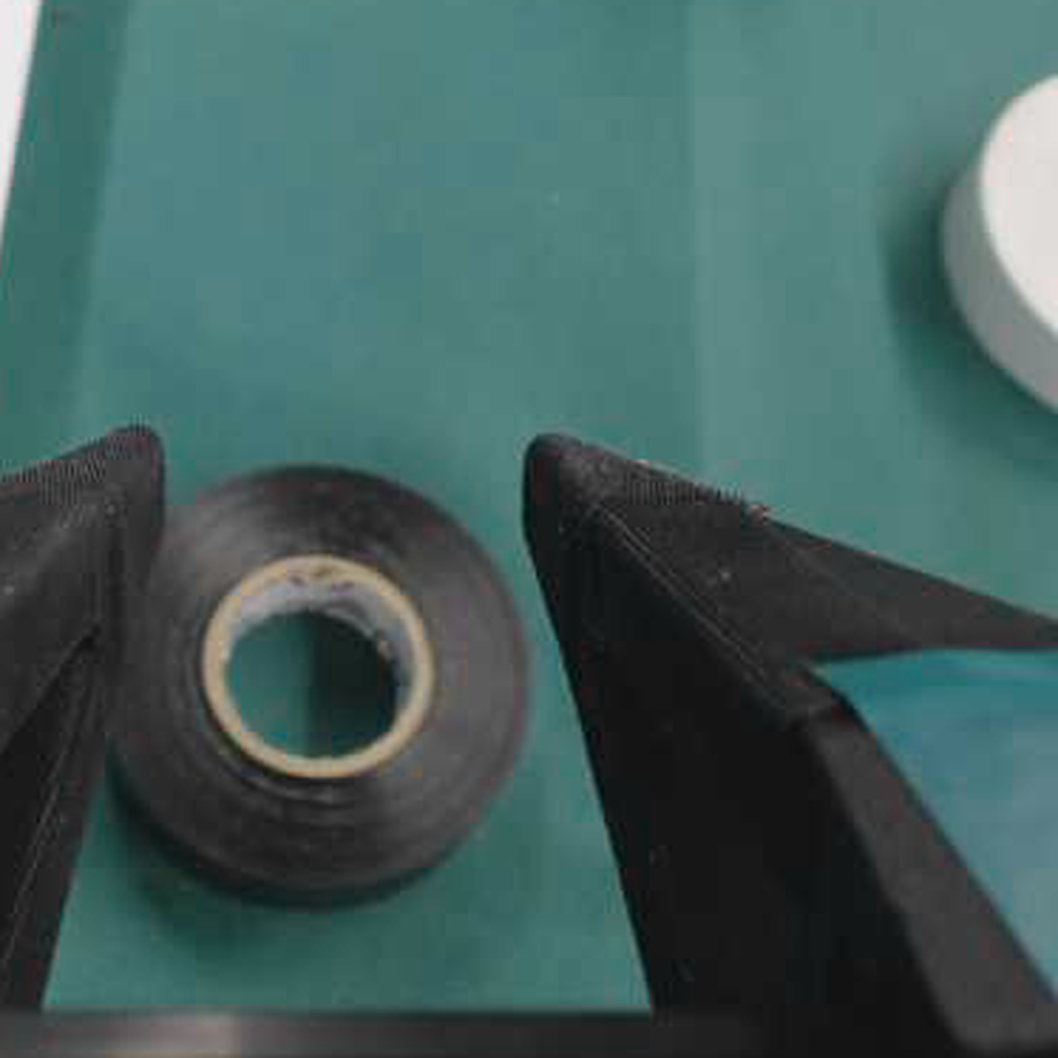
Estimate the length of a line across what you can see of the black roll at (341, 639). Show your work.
Physical size: about 7.0 cm
Edges: (277, 895), (381, 480)
Size in the image = sqrt((381 - 277)^2 + (895 - 480)^2) = 428 px
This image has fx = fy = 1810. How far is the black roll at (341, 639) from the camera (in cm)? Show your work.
Depth = focal length * physical size / size in the image = 1810 * 7.0 / 428 = 29.6 cm
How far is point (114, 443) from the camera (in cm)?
15.8
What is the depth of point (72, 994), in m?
0.274
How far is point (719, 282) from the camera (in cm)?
35.0
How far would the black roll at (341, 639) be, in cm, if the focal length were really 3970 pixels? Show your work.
Depth = focal length * physical size / size in the image = 3970 * 7.0 / 428 = 64.9 cm
